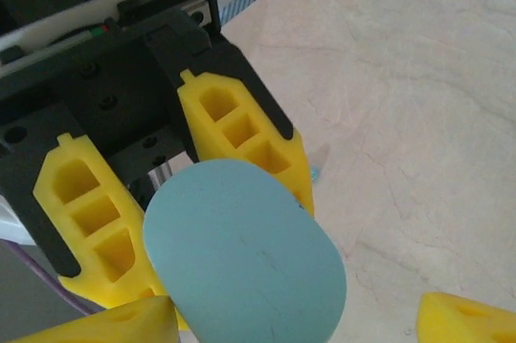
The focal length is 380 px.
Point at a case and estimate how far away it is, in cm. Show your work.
Pixel: (244, 267)
Edge pixels: (180, 311), (312, 217)
Size in the image = √((312 − 180)² + (311 − 217)²) = 162 px
Physical size ≈ 4.0 cm
Depth = focal length × physical size ÷ size in the image = 380 × 4.0 ÷ 162 = 9.4 cm
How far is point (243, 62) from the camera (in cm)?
12.3
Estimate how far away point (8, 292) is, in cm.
56.4
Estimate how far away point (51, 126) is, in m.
0.106
